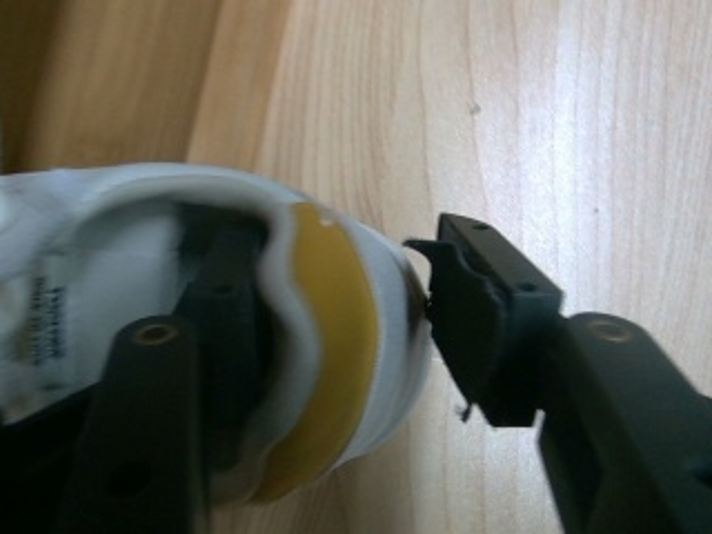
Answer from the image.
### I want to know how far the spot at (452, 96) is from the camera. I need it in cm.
15.8 cm

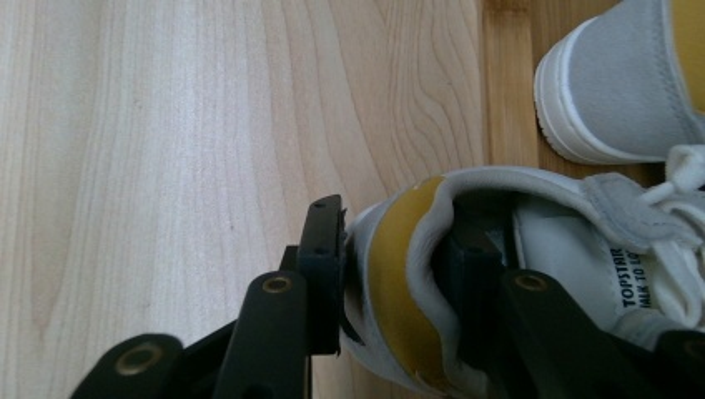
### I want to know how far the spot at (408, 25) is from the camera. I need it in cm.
16.6 cm

